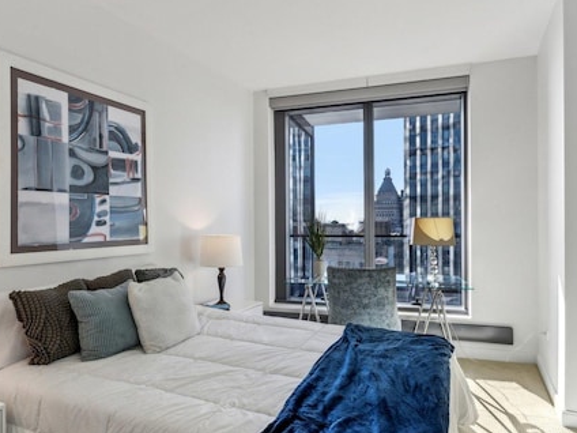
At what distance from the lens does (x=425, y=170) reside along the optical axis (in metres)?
4.62

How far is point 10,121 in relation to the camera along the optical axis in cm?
218

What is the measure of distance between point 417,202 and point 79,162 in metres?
3.32

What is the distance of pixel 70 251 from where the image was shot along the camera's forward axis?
2.49 m

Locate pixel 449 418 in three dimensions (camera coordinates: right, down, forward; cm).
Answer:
(59, 75, 164)

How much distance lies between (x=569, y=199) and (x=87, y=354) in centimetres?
290

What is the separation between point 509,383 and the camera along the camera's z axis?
355 centimetres

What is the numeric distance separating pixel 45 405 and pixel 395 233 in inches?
148

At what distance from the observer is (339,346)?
7.32ft

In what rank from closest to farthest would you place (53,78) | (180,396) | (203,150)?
(180,396) < (53,78) < (203,150)

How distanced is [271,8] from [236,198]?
201 cm

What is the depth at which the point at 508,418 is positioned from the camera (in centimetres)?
292

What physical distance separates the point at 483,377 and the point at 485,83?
258cm

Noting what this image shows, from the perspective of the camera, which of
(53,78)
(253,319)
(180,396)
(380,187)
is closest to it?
(180,396)

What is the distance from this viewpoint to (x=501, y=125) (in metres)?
4.14

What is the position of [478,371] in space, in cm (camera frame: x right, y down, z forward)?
(160, 132, 383)

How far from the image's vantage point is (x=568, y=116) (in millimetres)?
2824

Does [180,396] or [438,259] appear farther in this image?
[438,259]

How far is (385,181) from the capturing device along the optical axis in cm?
476

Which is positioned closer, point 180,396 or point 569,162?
point 180,396

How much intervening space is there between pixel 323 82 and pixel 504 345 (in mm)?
3077

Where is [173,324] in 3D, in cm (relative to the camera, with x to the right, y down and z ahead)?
(-64, 60, 238)

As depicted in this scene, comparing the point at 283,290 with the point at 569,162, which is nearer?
the point at 569,162
